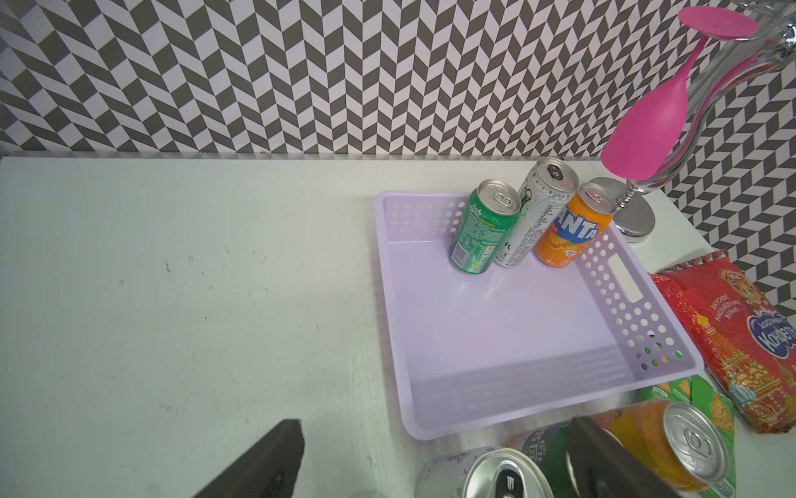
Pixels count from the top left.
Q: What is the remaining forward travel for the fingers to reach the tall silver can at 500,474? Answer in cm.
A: 3.0 cm.
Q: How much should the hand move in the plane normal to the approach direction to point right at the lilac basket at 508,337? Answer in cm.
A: Right by 11.6 cm, then down by 15.6 cm.
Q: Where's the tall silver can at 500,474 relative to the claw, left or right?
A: Right.
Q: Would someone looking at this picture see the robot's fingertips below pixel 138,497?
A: No.
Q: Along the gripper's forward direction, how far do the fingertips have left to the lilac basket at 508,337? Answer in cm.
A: 22.7 cm.
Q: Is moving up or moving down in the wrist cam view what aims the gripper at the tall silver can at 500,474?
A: Down.
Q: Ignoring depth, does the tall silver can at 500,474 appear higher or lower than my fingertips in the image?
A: Lower.
